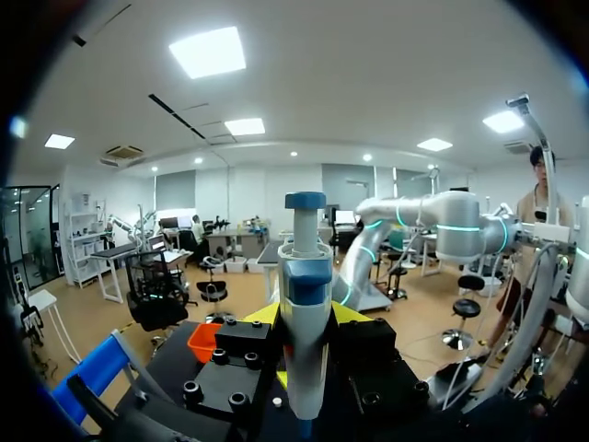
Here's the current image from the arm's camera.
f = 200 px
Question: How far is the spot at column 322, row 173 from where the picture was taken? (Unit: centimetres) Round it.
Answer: 539 cm.

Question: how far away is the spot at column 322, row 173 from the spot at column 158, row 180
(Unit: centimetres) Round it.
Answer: 519 cm.

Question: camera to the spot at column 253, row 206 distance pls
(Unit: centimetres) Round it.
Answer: 516 cm.

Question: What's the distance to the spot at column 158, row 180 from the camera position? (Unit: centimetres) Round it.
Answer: 481 cm.

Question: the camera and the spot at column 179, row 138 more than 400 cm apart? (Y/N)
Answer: N.

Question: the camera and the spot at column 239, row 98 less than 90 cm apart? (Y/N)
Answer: N.

